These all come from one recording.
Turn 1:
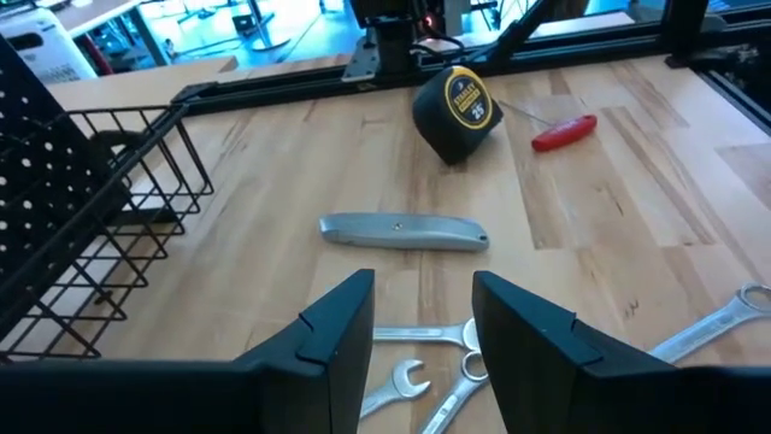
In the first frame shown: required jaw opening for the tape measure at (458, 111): 8 cm
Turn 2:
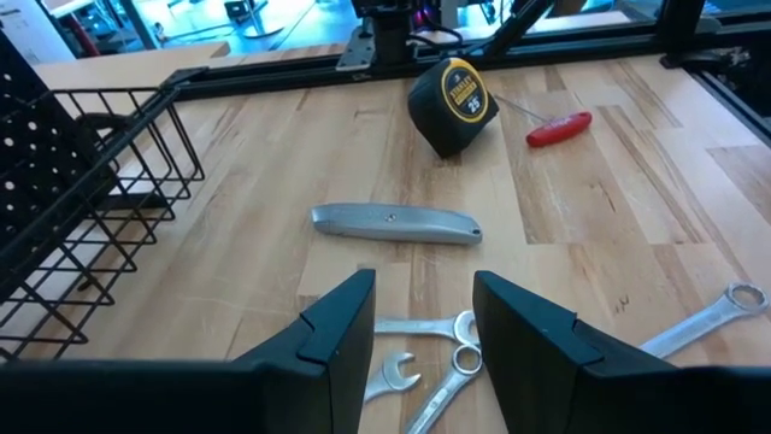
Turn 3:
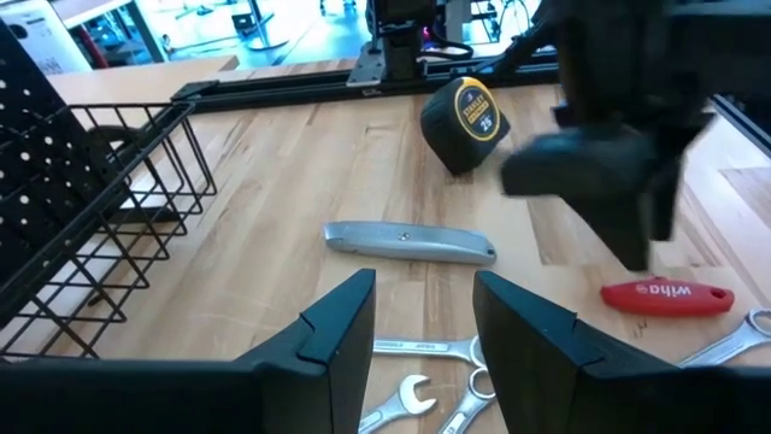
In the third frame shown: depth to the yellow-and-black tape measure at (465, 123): 37 cm
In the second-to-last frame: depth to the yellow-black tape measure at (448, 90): 37 cm
